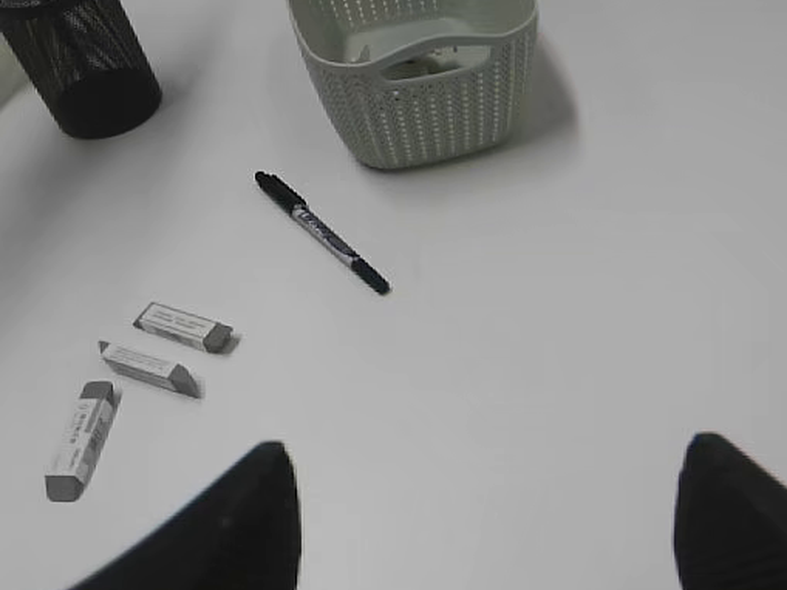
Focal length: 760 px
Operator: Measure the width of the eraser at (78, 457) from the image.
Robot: 2.0 centimetres.
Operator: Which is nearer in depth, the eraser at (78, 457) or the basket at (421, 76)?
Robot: The eraser.
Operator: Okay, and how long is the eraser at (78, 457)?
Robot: 6.7 centimetres.
